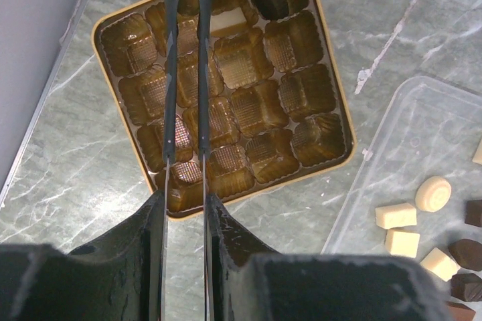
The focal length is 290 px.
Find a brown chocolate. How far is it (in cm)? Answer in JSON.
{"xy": [466, 250], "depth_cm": 30.1}
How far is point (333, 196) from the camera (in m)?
0.311
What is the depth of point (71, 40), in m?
0.285
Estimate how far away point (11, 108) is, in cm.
28.8
